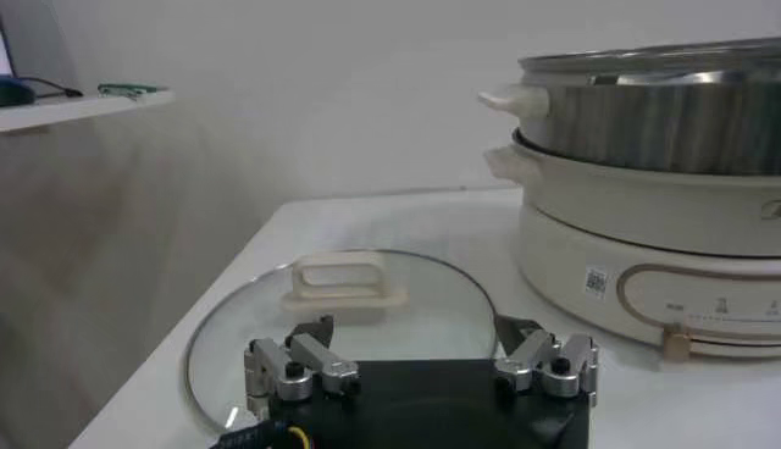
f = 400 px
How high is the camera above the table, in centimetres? 23.6 cm
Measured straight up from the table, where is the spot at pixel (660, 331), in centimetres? 3.5 cm
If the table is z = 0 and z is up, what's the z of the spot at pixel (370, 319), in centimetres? 0.0 cm
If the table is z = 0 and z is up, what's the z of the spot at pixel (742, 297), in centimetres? 7.1 cm
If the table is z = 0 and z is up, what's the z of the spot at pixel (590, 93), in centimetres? 20.1 cm
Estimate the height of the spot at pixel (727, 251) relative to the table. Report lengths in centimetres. 10.2 cm
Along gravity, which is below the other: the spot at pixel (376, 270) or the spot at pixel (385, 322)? The spot at pixel (385, 322)
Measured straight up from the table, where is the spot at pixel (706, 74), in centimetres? 21.2 cm
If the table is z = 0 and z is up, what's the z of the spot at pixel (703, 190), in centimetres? 14.4 cm
